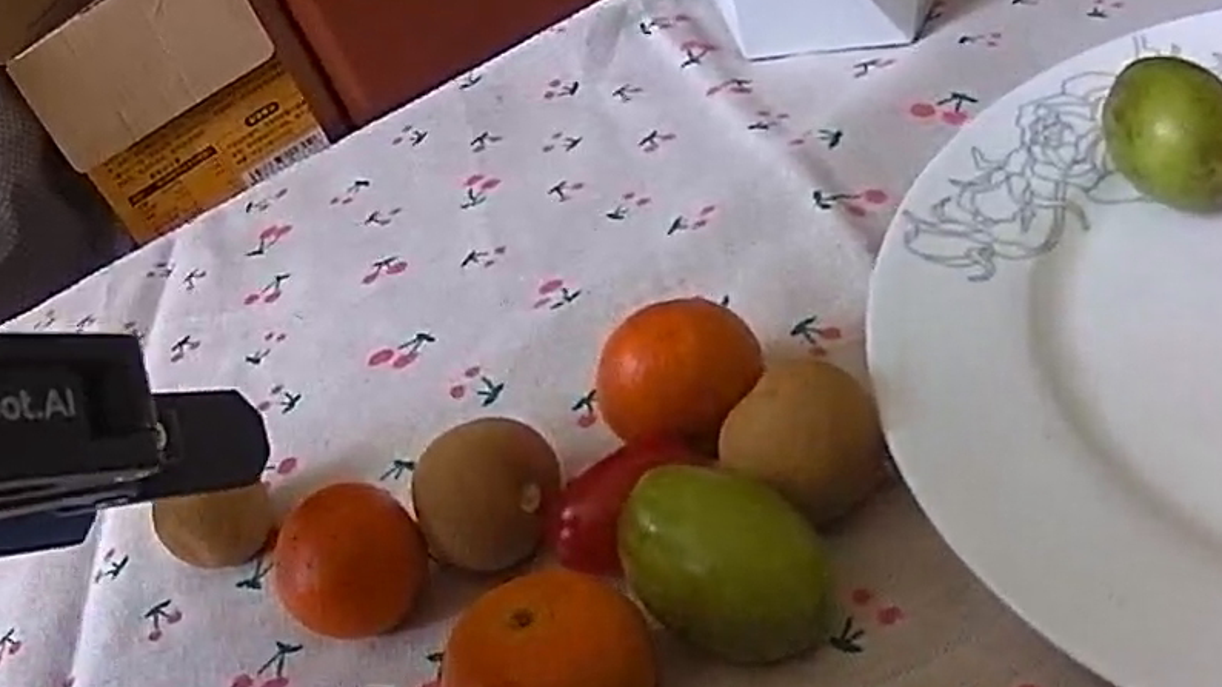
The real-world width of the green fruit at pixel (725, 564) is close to 4 cm.
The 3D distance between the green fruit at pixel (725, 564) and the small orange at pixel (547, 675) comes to 3 cm.
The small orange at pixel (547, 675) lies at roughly 17 cm from the camera.
